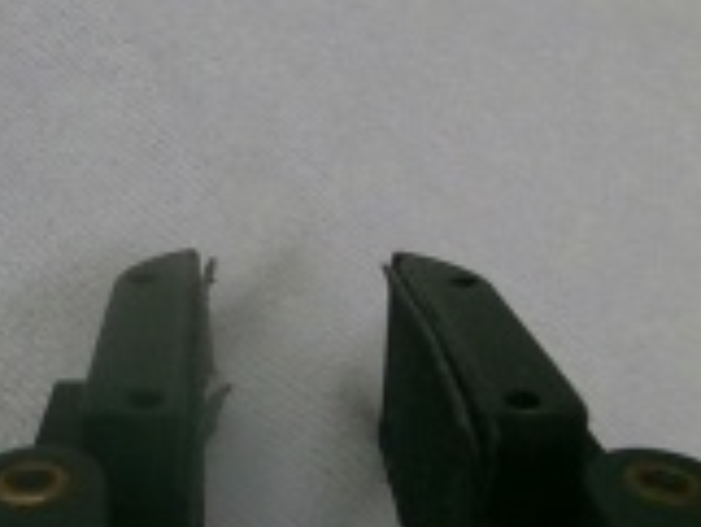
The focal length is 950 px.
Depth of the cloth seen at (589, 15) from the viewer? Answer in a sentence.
The distance between the lens and the cloth seen at (589, 15) is 20.1cm.
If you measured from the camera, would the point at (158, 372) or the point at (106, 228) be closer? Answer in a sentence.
Comparing how far the point at (158, 372) and the point at (106, 228) are from the camera, the nearer is the point at (158, 372).
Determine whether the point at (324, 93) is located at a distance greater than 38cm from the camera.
Nope
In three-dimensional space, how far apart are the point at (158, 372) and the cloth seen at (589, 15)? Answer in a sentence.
Measured in 3D, the distance from the point at (158, 372) to the cloth seen at (589, 15) is 14.9cm.
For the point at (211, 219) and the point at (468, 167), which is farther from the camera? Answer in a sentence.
Of the point at (211, 219) and the point at (468, 167), the camera is farther from the point at (468, 167).
